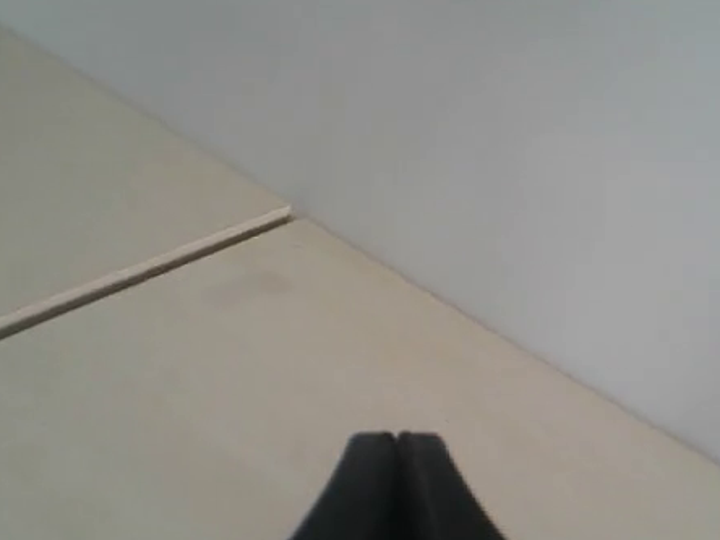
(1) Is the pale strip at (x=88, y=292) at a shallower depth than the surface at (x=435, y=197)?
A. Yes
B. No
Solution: A
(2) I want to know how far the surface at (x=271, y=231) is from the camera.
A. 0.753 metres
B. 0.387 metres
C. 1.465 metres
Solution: A
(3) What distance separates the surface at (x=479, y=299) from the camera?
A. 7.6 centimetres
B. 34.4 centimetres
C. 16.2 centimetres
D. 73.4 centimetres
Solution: D
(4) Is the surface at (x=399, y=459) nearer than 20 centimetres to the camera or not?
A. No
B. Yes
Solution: B
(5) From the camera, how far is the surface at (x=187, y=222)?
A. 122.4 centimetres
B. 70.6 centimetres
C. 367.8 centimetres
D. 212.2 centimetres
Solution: B
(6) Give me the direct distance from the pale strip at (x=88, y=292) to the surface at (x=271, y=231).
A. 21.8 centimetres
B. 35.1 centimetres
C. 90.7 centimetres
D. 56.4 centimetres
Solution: A
